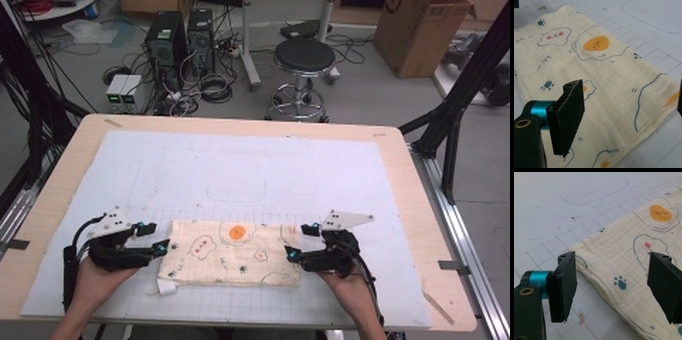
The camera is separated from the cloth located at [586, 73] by 19.3 centimetres.
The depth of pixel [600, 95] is 16.8 centimetres.
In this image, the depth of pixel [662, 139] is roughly 12.4 centimetres.
